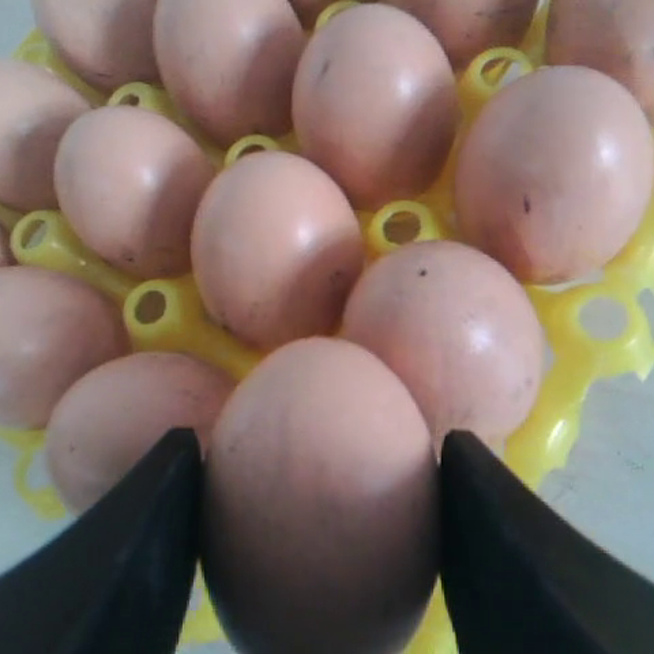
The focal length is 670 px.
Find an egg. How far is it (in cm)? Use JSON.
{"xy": [322, 493], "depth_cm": 9.4}
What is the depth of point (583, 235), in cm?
14.8
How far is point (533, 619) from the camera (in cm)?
7.3
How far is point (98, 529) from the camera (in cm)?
8.4
